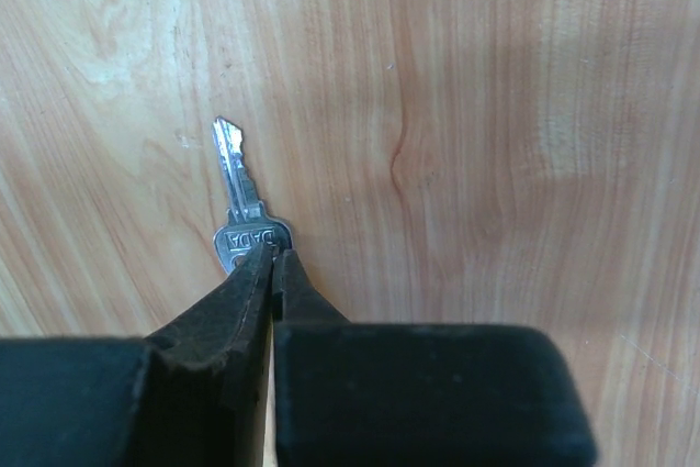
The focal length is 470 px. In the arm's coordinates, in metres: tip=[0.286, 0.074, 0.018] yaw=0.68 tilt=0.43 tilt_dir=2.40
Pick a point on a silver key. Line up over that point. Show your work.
Silver key: at (250, 228)
Going straight down, the gripper lands at: (276, 245)
Offset right in the picture ≈ -0.008 m
Offset up in the picture ≈ 0.008 m
Picture right, in the arm's axes = (cos(yaw), sin(yaw)) = (cos(0.68), sin(0.68)) = (0.778, 0.629)
Picture up, in the arm's axes = (-sin(yaw), cos(yaw)) = (-0.629, 0.778)
Move = offset right × picture right + offset up × picture up = -0.008 × (0.778, 0.629) + 0.008 × (-0.629, 0.778) = (-0.011, 0.001) m
New position = tip + move = (0.286, 0.074) + (-0.011, 0.001) = (0.275, 0.075) m
Distance to move = √((-0.011)² + 0.001²) = 0.011 m
Lined up already (within 0.02 m)? 0.011 < 0.02, so yes
